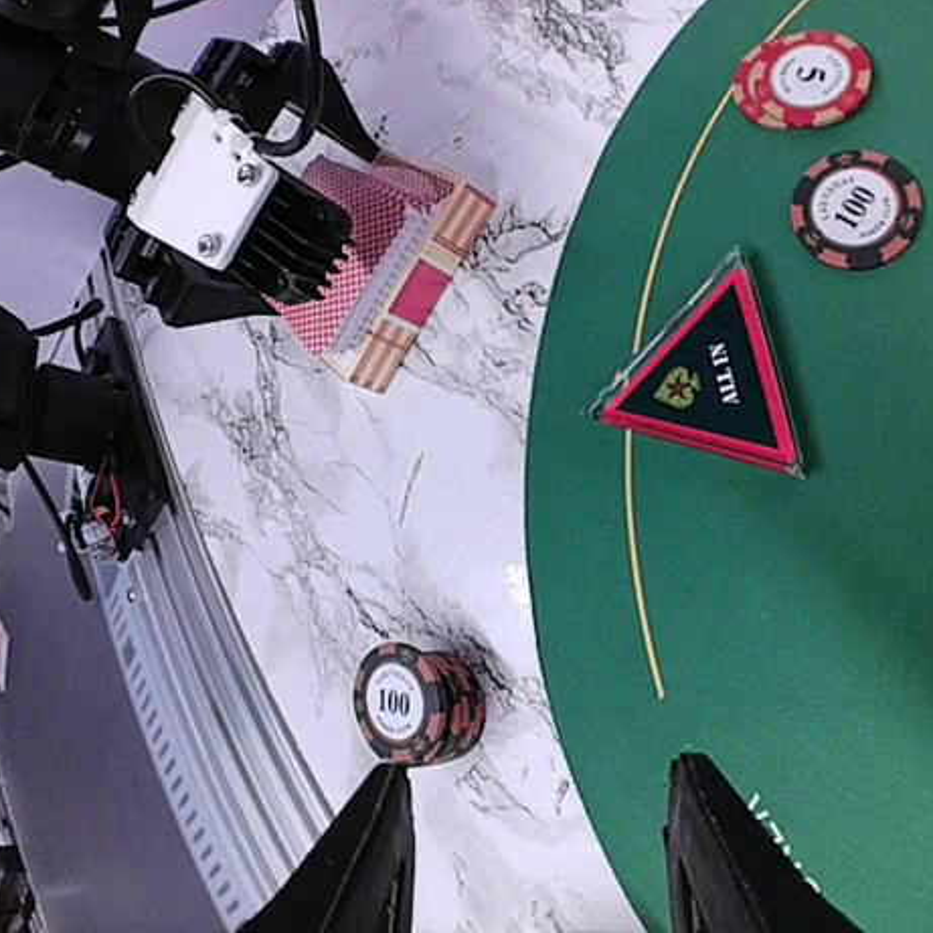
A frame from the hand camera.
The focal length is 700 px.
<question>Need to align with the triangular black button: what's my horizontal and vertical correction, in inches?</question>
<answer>Lining up the fingers on the triangular black button means moving them 1.9 inches to the right and 0.7 inches up.</answer>
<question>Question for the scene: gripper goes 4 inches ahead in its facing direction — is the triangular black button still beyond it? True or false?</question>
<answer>True.</answer>
